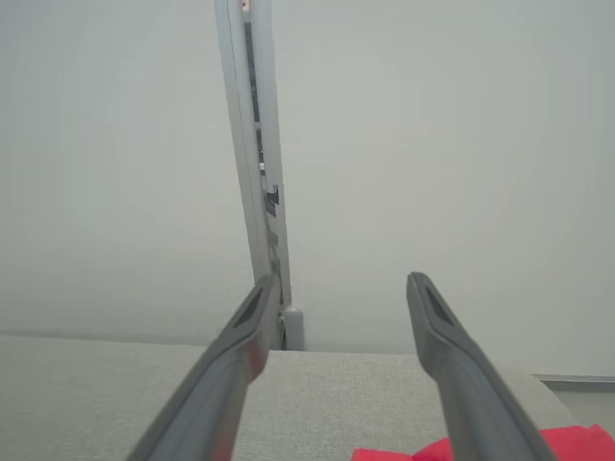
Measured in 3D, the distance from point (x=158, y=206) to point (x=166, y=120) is 0.16 m.
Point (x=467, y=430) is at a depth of 0.06 m.
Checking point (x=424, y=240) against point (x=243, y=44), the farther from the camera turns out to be point (x=424, y=240).
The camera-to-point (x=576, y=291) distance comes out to 0.56 m.
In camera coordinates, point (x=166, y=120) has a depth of 0.54 m.
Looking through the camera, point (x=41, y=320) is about 0.73 m away.
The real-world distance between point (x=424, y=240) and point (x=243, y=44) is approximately 0.44 m.
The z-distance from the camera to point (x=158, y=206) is 0.60 m.
